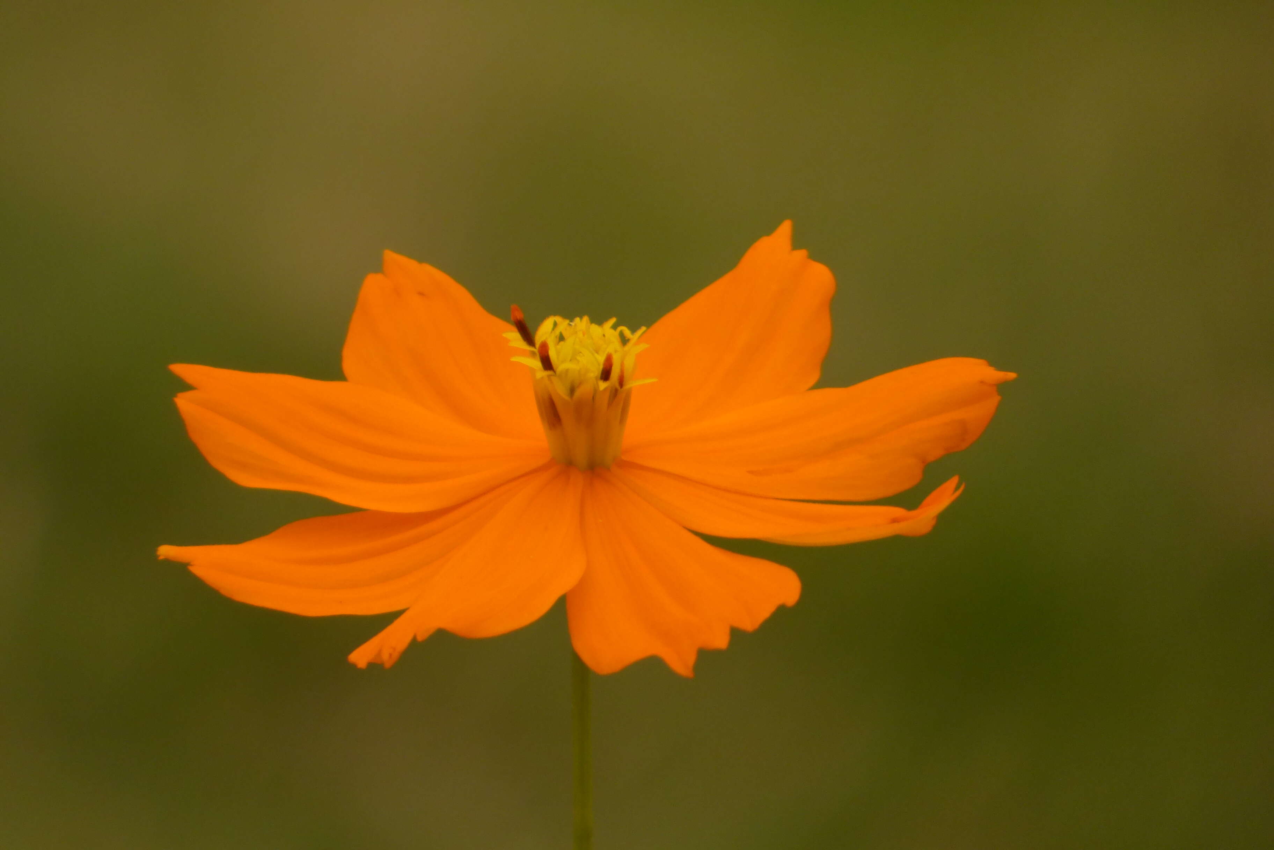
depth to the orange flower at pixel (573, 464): 120 millimeters
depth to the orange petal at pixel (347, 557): 114 millimeters
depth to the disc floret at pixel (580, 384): 117 millimeters
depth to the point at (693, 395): 131 millimeters
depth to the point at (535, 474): 121 millimeters
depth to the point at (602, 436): 118 millimeters
